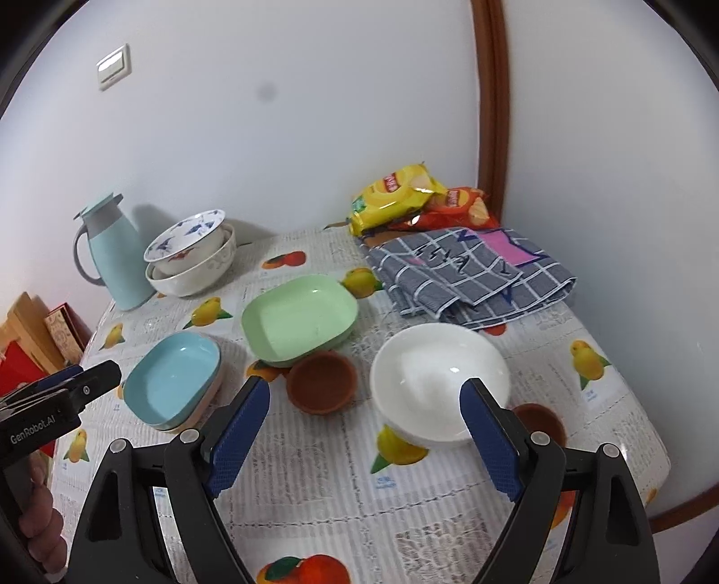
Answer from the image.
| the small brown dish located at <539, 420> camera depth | 20.7 centimeters. |
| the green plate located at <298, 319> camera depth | 37.0 centimeters. |
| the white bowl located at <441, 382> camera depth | 27.3 centimeters. |
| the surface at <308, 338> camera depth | 34.1 centimeters. |
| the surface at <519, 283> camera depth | 34.8 centimeters. |
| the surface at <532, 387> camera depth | 25.4 centimeters. |
